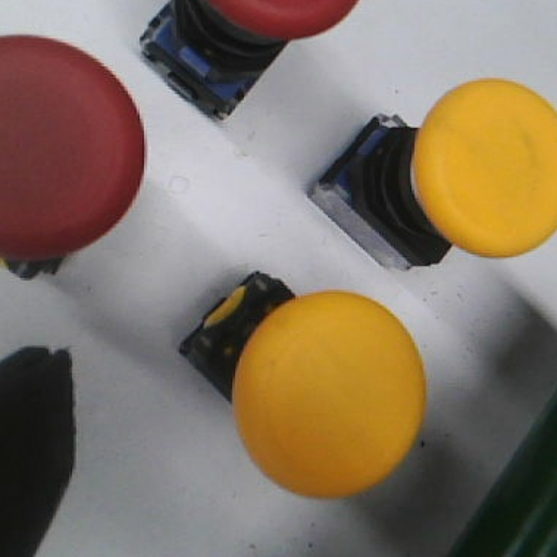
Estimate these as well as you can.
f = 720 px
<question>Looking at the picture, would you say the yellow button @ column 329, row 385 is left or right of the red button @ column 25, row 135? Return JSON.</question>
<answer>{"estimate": "right"}</answer>
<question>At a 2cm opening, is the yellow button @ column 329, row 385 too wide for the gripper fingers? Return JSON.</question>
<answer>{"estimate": true}</answer>
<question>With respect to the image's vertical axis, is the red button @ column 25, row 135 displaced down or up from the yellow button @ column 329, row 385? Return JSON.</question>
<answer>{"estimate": "up"}</answer>
